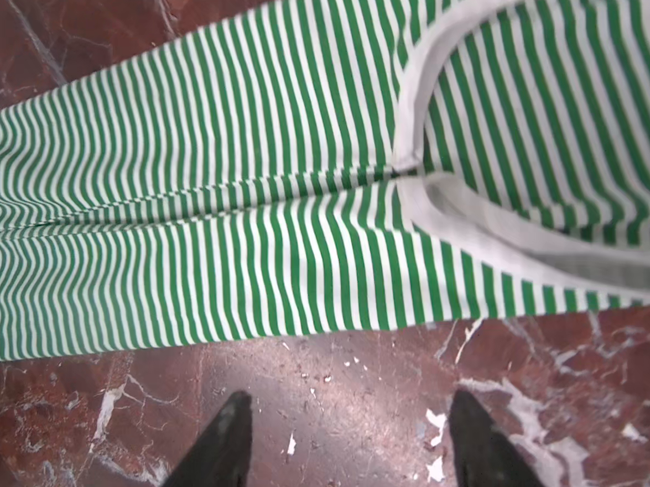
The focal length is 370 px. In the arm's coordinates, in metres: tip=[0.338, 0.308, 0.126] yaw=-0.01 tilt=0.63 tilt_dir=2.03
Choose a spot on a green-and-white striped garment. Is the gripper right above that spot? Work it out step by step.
Green-and-white striped garment: at (317, 170)
Spot straight below the gripper: (406, 313)
Gap right in the picture ≈ -0.051 m
Gap up in the picture ≈ 0.072 m
Picture right, in the arm's axes = (cos(yaw), sin(yaw)) = (cos(-0.01), sin(-0.01)) = (1.000, -0.010)
Picture up, in the arm's axes = (-sin(yaw), cos(yaw)) = (0.010, 1.000)
Move = gap right × picture right + gap up × picture up = -0.051 × (1.000, -0.010) + 0.072 × (0.010, 1.000) = (-0.050, 0.073) m
Target = tip + move = (0.338, 0.308) + (-0.050, 0.073) = (0.288, 0.381) m
Distance to move = √((-0.050)² + 0.073²) = 0.088 m
Lined up (within 0.02 m)? 0.088 ≥ 0.02, so no
